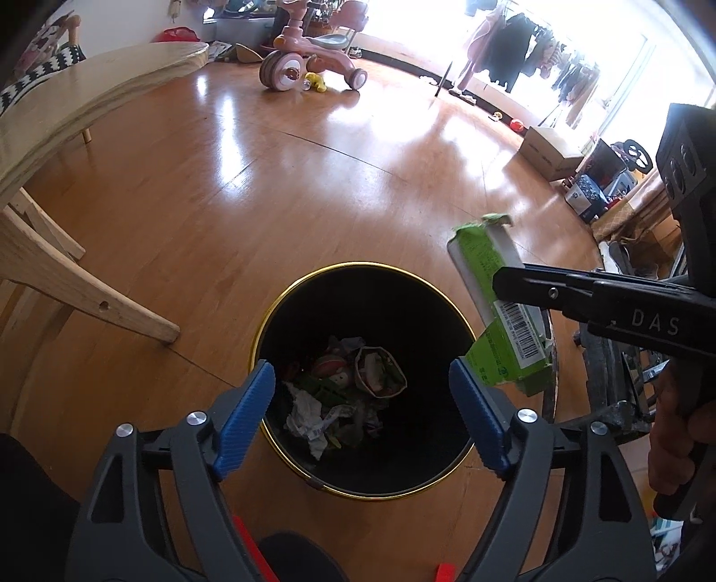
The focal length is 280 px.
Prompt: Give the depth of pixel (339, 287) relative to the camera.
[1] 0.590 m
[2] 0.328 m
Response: 2

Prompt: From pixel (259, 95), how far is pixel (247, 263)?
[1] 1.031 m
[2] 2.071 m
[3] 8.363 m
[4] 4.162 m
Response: 1

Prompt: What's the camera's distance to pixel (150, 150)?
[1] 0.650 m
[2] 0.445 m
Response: 1

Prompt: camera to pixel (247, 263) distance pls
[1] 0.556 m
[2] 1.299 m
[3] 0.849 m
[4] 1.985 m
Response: 1

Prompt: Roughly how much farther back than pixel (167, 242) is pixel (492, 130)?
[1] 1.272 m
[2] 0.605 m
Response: 1

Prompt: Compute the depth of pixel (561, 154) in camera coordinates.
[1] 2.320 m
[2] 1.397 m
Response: 2

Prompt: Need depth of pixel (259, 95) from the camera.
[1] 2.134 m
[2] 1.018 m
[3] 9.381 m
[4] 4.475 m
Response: 2

